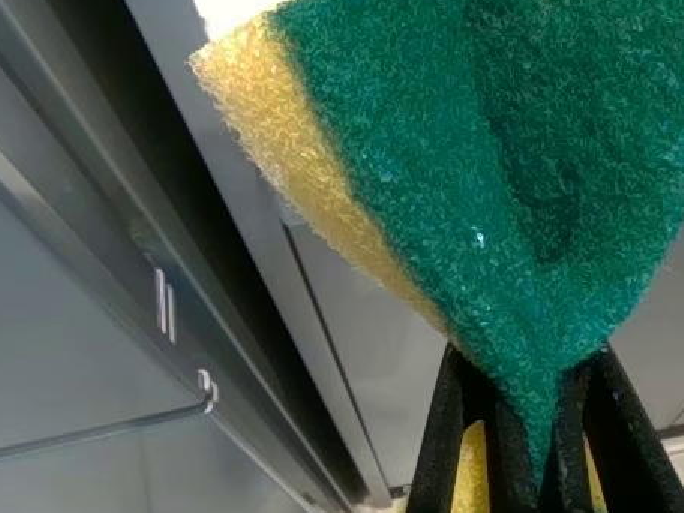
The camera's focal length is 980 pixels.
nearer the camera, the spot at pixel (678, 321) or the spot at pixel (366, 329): the spot at pixel (366, 329)
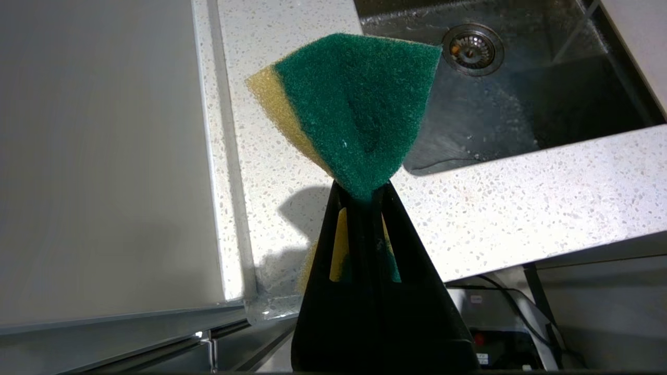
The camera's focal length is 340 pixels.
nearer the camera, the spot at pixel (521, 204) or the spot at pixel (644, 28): the spot at pixel (521, 204)
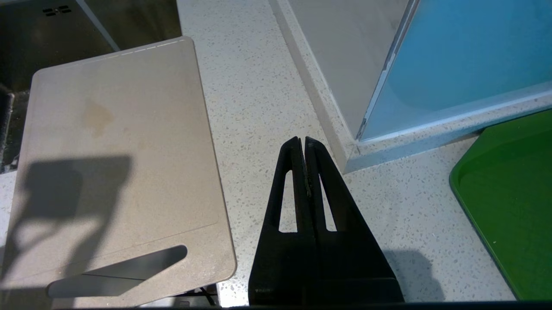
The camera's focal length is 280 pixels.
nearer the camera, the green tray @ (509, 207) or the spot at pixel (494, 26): the spot at pixel (494, 26)
